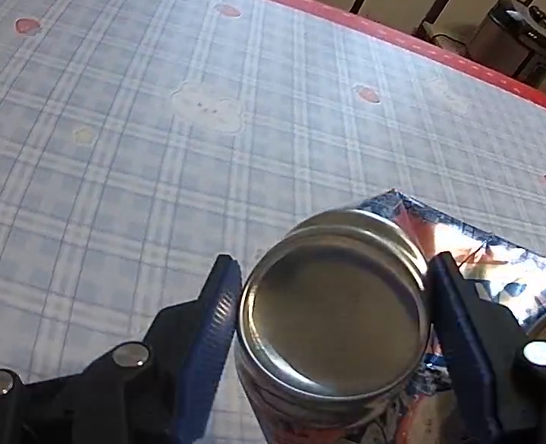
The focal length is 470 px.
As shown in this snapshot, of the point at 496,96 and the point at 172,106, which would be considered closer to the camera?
the point at 172,106

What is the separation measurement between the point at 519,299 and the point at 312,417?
3.00 inches

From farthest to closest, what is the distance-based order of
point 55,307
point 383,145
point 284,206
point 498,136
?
point 498,136
point 383,145
point 284,206
point 55,307

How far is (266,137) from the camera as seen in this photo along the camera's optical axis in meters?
0.392

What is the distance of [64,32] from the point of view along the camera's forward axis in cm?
37.7

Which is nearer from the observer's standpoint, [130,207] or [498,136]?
[130,207]

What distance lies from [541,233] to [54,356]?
0.471 metres

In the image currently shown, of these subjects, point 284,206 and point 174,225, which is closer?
point 174,225

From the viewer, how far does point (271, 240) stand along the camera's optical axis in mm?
332

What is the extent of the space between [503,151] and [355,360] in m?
0.508

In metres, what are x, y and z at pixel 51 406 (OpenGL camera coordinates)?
(-0.041, -0.034, -0.074)

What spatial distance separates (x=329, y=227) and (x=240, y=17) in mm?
445

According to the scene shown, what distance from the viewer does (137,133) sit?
346 millimetres

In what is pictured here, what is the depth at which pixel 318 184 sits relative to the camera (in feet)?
1.247

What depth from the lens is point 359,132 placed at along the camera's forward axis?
44.2 centimetres

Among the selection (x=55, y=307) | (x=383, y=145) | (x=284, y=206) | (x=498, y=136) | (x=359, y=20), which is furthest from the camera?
(x=359, y=20)

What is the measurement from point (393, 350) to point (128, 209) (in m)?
0.242

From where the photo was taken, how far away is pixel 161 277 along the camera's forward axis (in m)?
0.288

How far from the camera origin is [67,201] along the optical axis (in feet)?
0.955

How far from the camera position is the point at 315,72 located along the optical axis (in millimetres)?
474

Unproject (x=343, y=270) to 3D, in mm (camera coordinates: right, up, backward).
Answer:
(17, -12, -112)

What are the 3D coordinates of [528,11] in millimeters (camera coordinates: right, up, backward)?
(791, 642, -1191)

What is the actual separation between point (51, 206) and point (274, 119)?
210 millimetres
